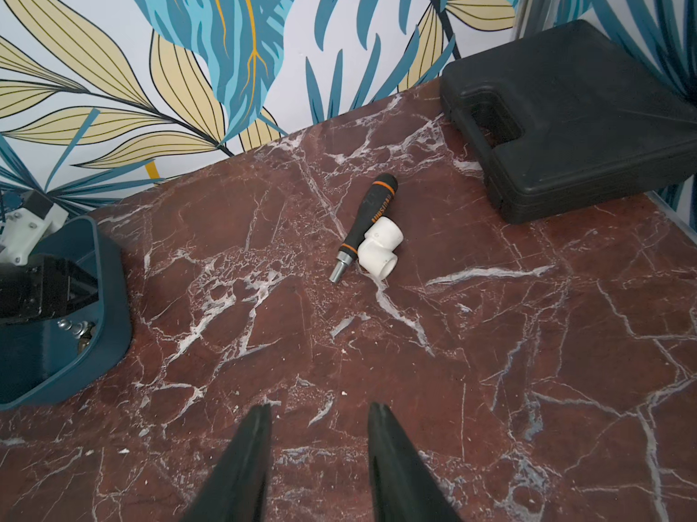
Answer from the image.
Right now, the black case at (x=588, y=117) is 41.0 centimeters from the gripper tips.
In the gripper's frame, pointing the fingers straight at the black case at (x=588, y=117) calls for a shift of 28.7 centimeters to the right and 5.4 centimeters up.
